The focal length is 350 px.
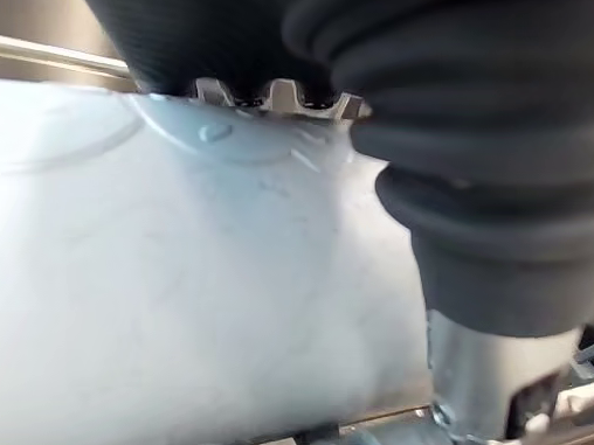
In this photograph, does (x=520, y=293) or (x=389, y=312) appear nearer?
(x=520, y=293)

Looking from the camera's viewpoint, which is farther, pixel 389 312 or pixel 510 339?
pixel 389 312

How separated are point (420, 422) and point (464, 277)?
0.047 meters

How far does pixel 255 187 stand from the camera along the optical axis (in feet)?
0.302

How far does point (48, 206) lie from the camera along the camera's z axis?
0.076 m

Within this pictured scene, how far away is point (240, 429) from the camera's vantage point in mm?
83

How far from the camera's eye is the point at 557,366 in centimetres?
6.9

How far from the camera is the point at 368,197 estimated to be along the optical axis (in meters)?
0.103

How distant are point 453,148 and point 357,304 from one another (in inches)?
2.03

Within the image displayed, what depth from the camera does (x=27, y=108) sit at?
83 mm

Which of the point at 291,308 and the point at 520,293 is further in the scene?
the point at 291,308

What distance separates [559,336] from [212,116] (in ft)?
0.307

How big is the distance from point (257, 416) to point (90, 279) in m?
0.049

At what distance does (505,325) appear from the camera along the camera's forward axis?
6.5 cm

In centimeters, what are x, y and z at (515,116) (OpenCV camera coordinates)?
(3.1, -1.5, 4.9)

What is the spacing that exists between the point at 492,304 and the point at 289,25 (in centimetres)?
6.2

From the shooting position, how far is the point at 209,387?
79mm

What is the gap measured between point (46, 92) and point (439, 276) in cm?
10.0

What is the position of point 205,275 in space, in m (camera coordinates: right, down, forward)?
(-0.021, 0.012, 0.082)

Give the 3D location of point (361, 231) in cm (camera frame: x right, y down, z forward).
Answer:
(1.8, 0.2, 9.9)

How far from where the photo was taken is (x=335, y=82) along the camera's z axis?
68 millimetres
